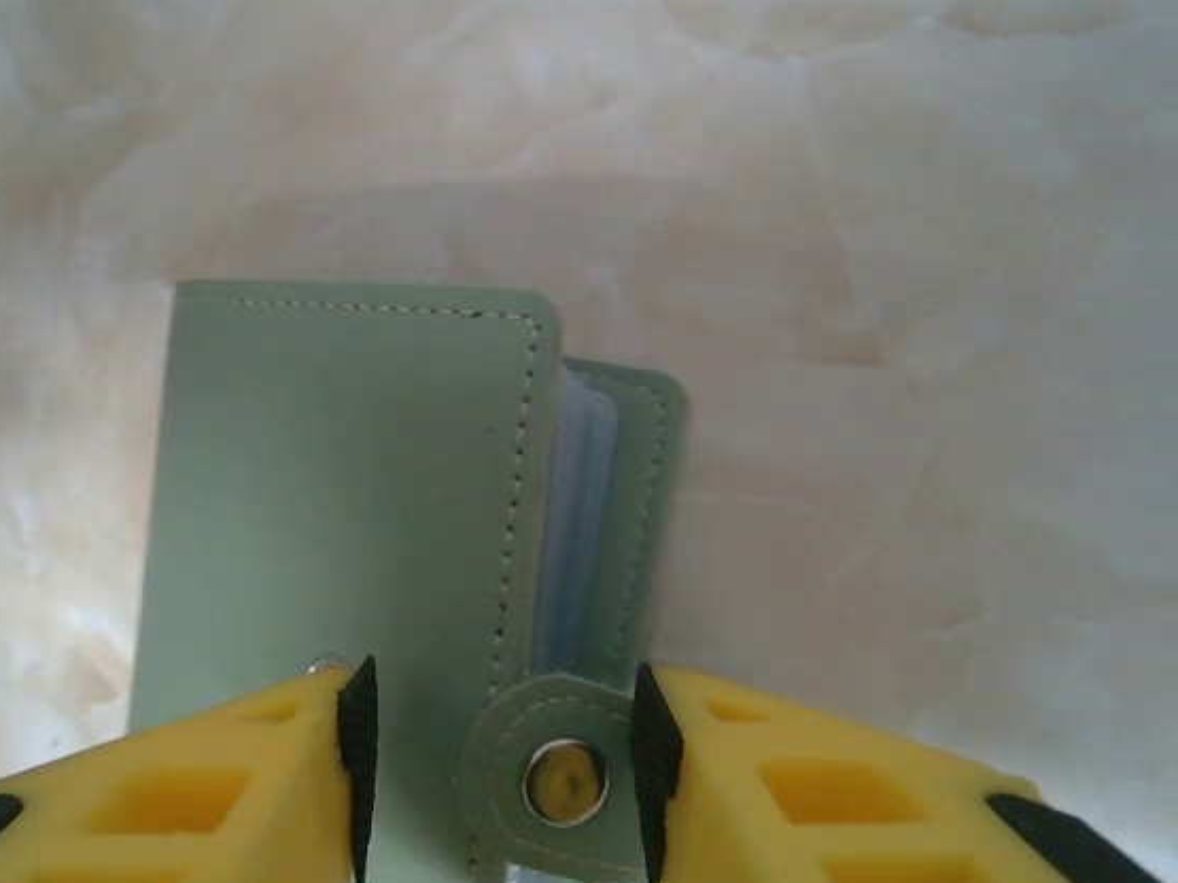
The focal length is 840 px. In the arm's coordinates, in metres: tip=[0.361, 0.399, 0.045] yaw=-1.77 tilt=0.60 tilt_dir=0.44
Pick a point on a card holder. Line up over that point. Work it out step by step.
Card holder: at (393, 480)
Going straight down, the gripper lands at: (504, 710)
Gap right in the image ≈ -0.015 m
Gap up in the image ≈ 0.025 m
Image right, in the arm's axes = (cos(yaw), sin(yaw)) = (cos(-1.77), sin(-1.77)) = (-0.198, -0.980)
Image up, in the arm's axes = (-sin(yaw), cos(yaw)) = (0.980, -0.198)
Move = gap right · image right + gap up · image up = -0.015 · (-0.198, -0.980) + 0.025 · (0.980, -0.198) = (0.027, 0.010) m
Target = tip + move = (0.361, 0.399) + (0.027, 0.010) = (0.388, 0.409) m
Distance to move = √(0.027² + 0.010²) = 0.029 m
Already lined up (within 0.02 m)? 0.029 ≥ 0.02, so no
